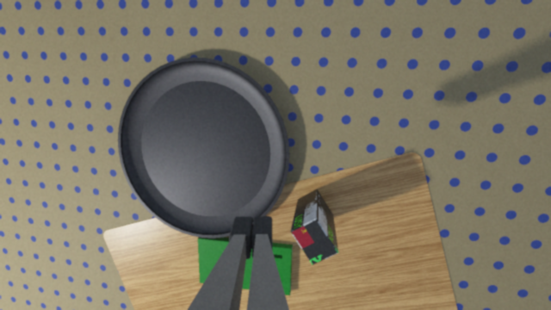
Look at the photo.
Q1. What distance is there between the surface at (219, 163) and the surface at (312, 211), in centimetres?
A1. 11.4 centimetres

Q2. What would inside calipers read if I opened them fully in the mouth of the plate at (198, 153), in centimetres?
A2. 17.8 centimetres

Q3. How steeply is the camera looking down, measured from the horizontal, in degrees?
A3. 76°

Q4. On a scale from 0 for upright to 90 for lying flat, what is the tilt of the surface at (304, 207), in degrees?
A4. 0°

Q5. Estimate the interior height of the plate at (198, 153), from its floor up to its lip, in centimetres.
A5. 1.0 centimetres

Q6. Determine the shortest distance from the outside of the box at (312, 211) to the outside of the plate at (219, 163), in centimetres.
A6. 1.8 centimetres

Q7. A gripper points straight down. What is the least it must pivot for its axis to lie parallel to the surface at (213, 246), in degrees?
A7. 90°

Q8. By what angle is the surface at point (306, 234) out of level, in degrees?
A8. 0°

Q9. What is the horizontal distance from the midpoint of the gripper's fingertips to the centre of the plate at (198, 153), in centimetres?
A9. 8.6 centimetres

